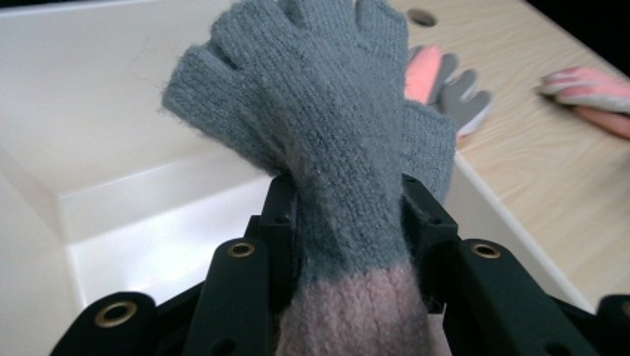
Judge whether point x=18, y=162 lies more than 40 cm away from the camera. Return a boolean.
false
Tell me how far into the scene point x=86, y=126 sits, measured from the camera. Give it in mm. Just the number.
232
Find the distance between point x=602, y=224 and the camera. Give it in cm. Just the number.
34.1
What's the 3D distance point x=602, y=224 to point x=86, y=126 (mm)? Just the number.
492
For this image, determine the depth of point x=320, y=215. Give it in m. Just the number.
0.083
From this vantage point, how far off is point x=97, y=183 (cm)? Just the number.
26.5
